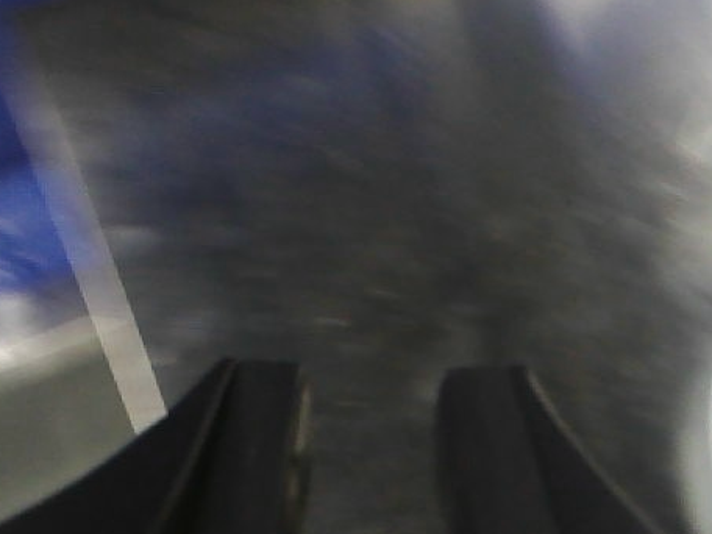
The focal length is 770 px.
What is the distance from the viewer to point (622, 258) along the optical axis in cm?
36.9

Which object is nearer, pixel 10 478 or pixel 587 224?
pixel 587 224

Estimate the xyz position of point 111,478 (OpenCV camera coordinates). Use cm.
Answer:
(-2.6, 2.2, 8.3)

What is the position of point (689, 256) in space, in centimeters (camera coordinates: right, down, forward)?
(15.9, -0.5, 37.0)

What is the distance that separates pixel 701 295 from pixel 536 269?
0.252ft

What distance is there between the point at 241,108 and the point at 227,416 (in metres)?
0.319

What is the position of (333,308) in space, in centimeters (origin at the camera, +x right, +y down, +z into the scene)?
(-1.0, 1.9, 35.7)

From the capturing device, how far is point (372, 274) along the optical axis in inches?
14.34

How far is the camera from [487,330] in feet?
1.159

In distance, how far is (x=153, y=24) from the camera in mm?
425

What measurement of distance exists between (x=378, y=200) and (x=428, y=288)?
2.05 inches

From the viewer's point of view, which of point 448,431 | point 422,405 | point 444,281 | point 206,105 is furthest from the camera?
point 206,105

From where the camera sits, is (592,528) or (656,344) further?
(656,344)

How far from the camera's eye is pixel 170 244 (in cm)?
37.0

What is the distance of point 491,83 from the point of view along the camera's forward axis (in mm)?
412

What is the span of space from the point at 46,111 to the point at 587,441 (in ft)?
1.017

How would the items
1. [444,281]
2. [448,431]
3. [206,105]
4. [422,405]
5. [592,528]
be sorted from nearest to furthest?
[592,528] < [448,431] < [422,405] < [444,281] < [206,105]

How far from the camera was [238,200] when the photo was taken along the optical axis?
1.247 feet

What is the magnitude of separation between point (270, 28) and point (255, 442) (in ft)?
1.188

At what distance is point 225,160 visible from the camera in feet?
1.278

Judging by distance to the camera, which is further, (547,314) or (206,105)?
(206,105)

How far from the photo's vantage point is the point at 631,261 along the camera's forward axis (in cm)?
36.9

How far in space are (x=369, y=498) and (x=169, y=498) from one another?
253mm
